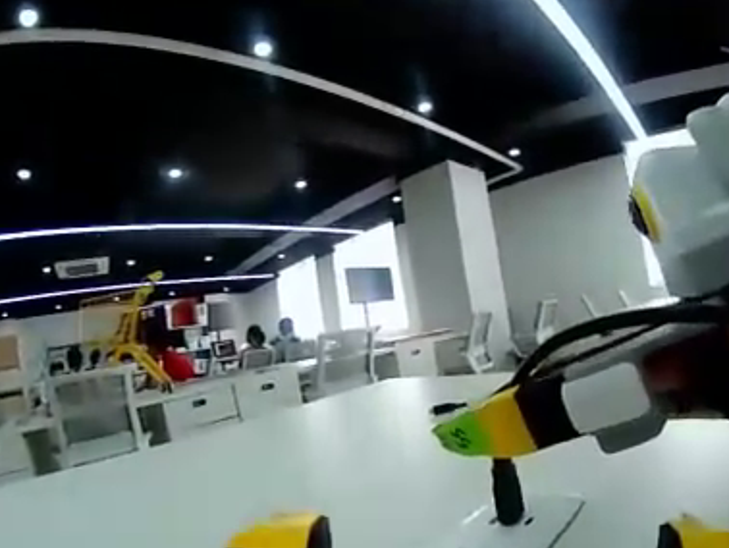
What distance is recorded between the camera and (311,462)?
1.304 ft

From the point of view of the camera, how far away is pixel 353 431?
0.506 meters

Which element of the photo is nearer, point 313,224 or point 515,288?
point 515,288

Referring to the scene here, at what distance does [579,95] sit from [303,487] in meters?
4.128

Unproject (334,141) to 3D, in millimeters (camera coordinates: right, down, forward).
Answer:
(-371, -1374, 4139)

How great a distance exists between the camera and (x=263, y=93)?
10.264 feet

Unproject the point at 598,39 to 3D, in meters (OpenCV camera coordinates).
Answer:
(1.626, -1.926, 2.417)

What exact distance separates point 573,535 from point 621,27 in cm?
337.4

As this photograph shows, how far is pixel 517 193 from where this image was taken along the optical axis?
5.207 m

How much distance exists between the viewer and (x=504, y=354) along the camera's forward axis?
4.125 meters

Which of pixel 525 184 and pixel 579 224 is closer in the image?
pixel 579 224

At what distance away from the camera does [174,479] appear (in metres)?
0.393

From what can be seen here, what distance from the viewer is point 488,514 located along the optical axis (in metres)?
0.201

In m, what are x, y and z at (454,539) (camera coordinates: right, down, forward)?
(0.041, 0.143, 0.183)

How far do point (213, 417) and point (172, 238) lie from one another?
425.2 centimetres

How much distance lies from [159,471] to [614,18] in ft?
11.068

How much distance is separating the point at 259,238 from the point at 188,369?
3.529 m

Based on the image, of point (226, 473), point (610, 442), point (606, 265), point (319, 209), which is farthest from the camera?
point (319, 209)

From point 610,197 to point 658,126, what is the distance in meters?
1.091

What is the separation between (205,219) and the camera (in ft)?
17.681

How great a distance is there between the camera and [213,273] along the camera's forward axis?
674.3 cm

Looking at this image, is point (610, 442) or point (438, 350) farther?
point (438, 350)

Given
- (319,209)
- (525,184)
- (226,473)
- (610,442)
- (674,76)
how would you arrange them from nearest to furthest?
(610,442), (226,473), (674,76), (525,184), (319,209)
